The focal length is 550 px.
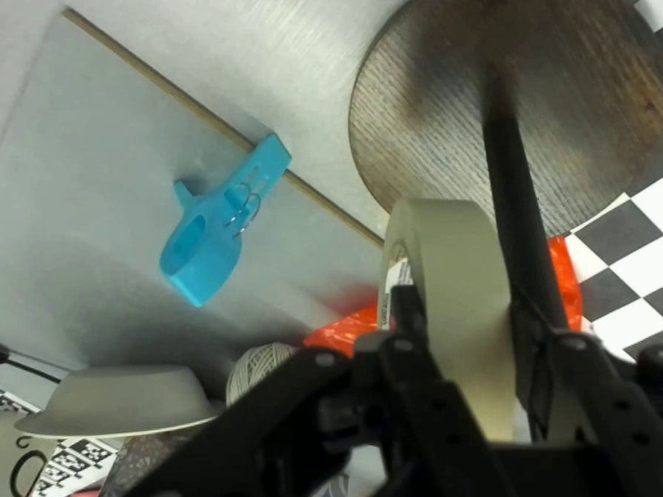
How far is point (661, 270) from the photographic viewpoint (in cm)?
36.3

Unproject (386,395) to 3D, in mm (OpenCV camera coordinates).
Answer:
(11, 29, 109)

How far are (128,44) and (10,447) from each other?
0.484 m

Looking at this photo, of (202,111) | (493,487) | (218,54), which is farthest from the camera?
(202,111)

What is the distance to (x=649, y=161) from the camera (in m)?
0.304

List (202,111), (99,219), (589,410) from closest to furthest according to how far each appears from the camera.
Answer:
(589,410), (202,111), (99,219)

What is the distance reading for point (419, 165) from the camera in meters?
0.332

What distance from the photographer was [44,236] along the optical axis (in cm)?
42.7

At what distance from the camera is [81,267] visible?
44.4 centimetres

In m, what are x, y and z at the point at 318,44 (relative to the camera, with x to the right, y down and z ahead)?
(-0.007, -0.114, 0.305)

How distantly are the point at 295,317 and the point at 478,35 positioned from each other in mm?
258

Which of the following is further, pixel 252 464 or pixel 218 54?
pixel 218 54

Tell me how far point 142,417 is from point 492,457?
37.3 cm

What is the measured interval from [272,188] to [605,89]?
207 millimetres

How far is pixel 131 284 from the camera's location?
0.449 m

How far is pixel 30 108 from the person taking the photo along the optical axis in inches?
13.97

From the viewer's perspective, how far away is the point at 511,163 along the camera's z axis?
0.266 metres

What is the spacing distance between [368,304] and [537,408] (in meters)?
0.288

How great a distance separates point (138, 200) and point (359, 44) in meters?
0.193

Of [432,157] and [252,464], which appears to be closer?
[252,464]

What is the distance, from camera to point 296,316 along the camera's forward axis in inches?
17.48

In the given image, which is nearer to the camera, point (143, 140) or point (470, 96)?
point (470, 96)

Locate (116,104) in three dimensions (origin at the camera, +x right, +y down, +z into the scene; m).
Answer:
(-0.133, -0.089, 0.343)
